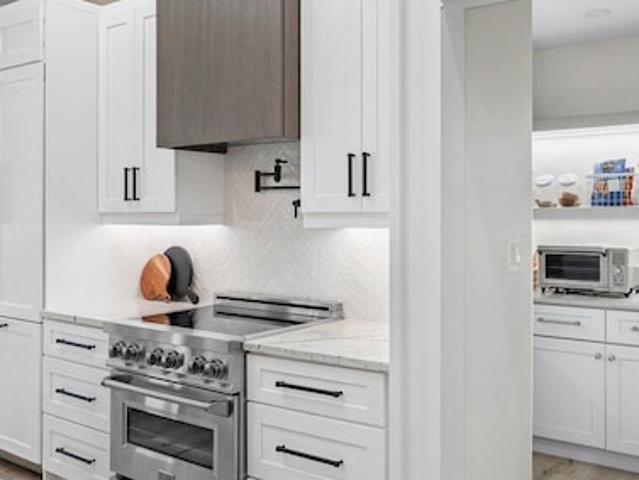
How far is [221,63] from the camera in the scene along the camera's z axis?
286 cm

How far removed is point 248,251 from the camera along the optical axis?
3.50 m

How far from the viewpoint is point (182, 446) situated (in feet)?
8.97

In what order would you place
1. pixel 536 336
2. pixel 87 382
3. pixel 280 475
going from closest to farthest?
pixel 280 475 → pixel 87 382 → pixel 536 336

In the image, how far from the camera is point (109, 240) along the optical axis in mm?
3743

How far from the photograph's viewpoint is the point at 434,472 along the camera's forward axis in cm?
203

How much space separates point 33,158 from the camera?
11.3ft

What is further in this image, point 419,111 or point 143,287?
point 143,287

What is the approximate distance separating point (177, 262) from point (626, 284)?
2476 millimetres

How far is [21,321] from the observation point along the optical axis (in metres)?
3.52

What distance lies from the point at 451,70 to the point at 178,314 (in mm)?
1828

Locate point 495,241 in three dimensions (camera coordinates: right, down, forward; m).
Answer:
(0.63, 0.01, 2.38)

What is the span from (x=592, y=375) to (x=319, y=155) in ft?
6.61

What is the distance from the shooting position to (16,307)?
3.54 metres

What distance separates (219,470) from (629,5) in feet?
10.5

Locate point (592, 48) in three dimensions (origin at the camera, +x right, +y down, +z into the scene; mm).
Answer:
(1755, -1231, 4286)

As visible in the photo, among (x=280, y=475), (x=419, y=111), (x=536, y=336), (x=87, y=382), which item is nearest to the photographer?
(x=419, y=111)

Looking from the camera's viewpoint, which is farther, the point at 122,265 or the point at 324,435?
the point at 122,265

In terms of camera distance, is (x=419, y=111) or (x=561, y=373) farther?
(x=561, y=373)

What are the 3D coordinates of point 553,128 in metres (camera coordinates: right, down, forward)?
(1.46, -0.70, 4.16)

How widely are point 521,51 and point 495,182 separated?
0.56 meters

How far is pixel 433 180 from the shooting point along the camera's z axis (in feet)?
6.62

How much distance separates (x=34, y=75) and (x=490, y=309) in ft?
8.31
